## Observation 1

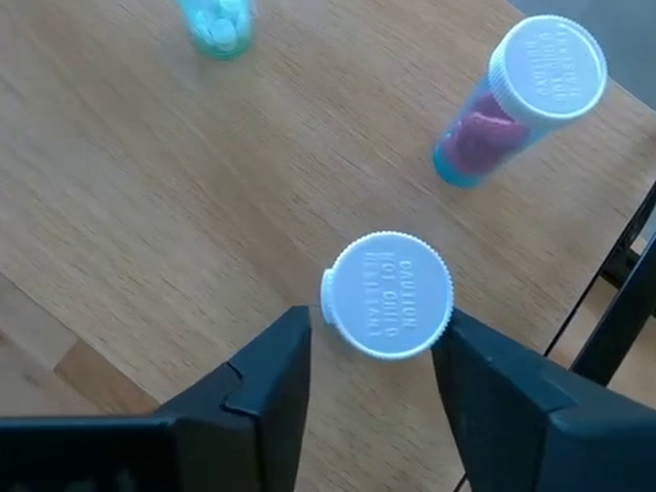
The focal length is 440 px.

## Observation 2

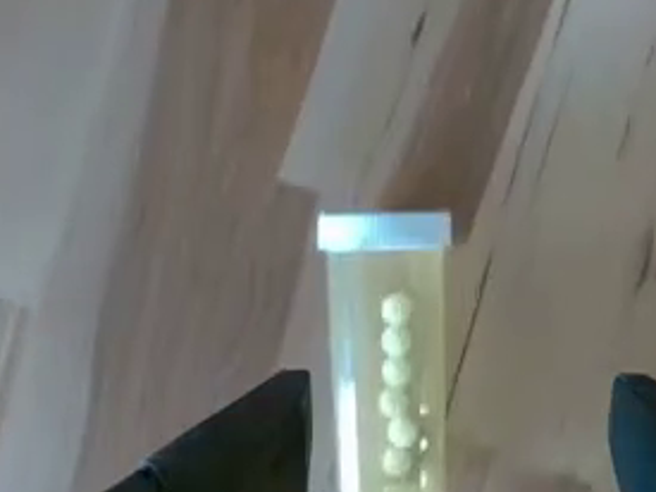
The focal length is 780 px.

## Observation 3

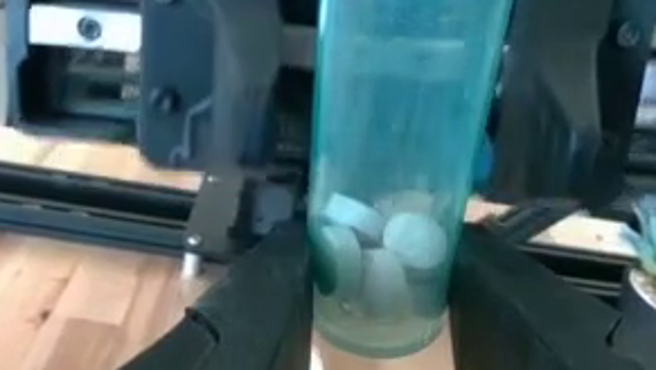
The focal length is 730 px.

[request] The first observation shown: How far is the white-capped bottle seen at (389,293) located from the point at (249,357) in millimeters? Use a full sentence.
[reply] The Euclidean distance from the white-capped bottle seen at (389,293) to the point at (249,357) measures 29 millimeters.
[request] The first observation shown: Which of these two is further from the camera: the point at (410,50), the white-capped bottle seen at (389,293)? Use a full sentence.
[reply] Of the point at (410,50) and the white-capped bottle seen at (389,293), the one farther from the camera is the point at (410,50).
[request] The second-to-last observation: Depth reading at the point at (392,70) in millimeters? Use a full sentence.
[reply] The distance between the lens and the point at (392,70) is 163 millimeters.
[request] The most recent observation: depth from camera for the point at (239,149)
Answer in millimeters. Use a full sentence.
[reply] The distance from the camera to the point at (239,149) is 131 millimeters.
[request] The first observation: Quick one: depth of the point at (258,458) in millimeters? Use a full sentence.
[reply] The distance from the camera to the point at (258,458) is 58 millimeters.
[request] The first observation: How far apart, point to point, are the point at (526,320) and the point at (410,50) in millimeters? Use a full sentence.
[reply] Taking depth into account, the point at (526,320) and the point at (410,50) are 111 millimeters apart.
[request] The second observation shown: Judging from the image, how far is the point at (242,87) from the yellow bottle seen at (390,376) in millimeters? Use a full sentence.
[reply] In the real scene, the point at (242,87) and the yellow bottle seen at (390,376) are separated by 69 millimeters, point to point.
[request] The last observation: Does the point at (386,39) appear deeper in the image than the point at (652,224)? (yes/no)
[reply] no
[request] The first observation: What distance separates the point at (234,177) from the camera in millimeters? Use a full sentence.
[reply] Measured from the camera, the point at (234,177) is 156 millimeters away.
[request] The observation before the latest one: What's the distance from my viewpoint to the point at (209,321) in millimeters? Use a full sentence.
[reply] The camera sees the point at (209,321) at a depth of 171 millimeters.
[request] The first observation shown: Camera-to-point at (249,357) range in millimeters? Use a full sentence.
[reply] Looking through the camera, the point at (249,357) is about 76 millimeters away.
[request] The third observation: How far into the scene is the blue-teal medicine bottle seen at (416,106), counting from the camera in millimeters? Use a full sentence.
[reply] Looking through the camera, the blue-teal medicine bottle seen at (416,106) is about 87 millimeters away.
